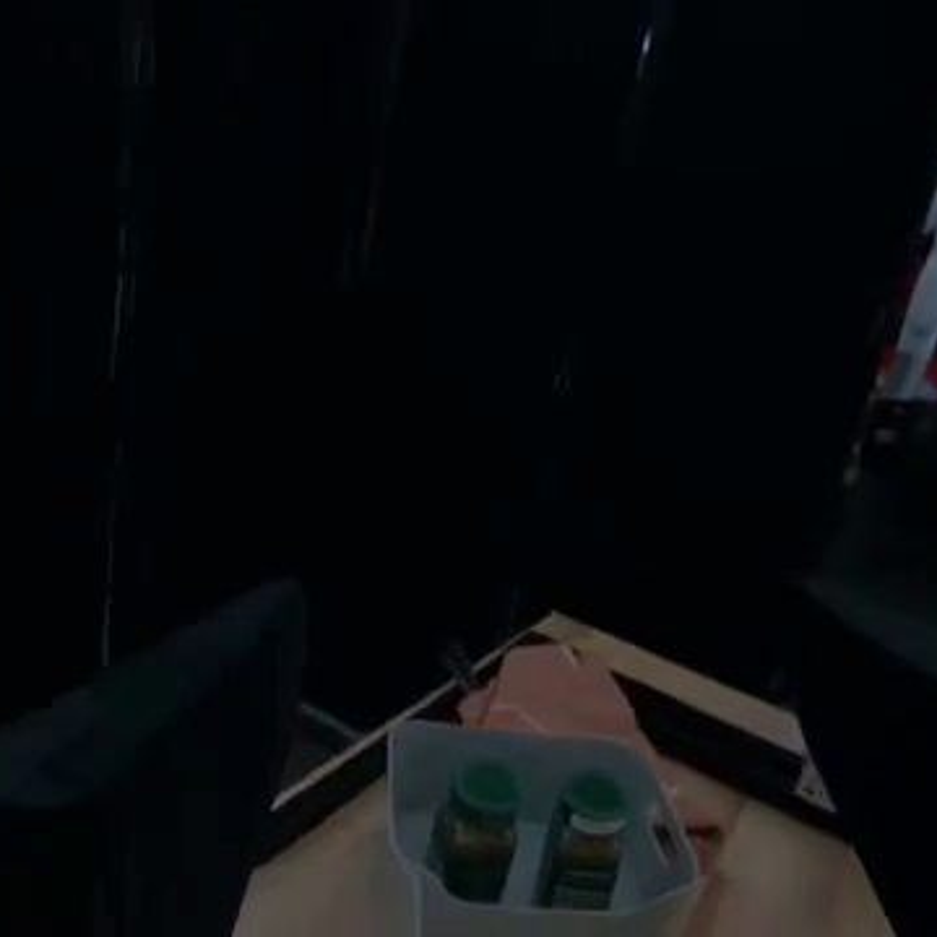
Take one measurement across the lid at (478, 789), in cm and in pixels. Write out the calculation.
True size ≈ 4.0 cm
Edges: (451, 789), (516, 789)
Size in the image = 516 - 451 = 65 px
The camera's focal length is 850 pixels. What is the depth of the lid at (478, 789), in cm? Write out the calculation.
Depth = focal length · true size / size in the image = 850 · 4.0 / 65 = 52.3 cm
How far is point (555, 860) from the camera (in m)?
0.52
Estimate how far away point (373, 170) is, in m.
1.82
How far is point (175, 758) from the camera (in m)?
0.07
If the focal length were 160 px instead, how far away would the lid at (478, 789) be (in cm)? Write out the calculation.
Depth = focal length · true size / size in the image = 160 · 4.0 / 65 = 9.8 cm
